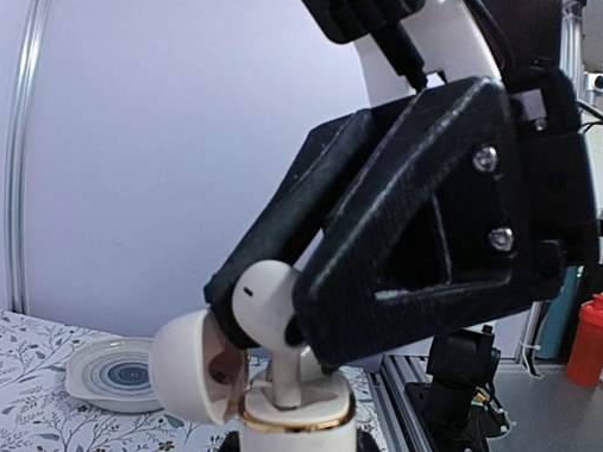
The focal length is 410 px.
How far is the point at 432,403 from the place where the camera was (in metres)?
0.48

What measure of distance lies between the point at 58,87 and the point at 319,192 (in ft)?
2.48

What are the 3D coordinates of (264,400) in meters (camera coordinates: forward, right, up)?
(0.069, -0.007, -0.031)

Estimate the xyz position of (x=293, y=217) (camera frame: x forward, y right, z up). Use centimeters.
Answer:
(8.7, -0.2, 0.2)

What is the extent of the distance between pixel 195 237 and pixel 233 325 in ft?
2.04

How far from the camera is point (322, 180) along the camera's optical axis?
96mm

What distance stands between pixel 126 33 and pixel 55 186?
1.013 feet

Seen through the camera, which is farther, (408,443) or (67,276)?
(67,276)

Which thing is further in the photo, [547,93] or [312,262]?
[547,93]

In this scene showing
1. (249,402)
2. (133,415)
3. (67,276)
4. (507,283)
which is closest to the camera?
(249,402)

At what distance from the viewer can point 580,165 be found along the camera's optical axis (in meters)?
0.10

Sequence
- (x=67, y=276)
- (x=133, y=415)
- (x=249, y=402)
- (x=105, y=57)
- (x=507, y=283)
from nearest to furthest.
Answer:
(x=249, y=402)
(x=507, y=283)
(x=133, y=415)
(x=105, y=57)
(x=67, y=276)

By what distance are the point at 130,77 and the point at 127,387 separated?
0.51 m

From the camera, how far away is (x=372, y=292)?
75 mm

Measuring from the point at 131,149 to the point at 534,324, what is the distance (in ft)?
2.67

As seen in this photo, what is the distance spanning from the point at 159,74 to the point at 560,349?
93.3 cm

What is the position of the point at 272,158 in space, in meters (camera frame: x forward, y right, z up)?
(0.657, -0.046, 0.110)

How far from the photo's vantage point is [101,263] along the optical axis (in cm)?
68.0

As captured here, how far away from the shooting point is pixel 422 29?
0.12 m

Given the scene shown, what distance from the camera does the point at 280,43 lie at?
2.067ft

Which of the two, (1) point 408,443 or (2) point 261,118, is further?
(2) point 261,118

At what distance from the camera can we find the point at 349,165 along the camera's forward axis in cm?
10.4

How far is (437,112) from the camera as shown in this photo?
0.297ft
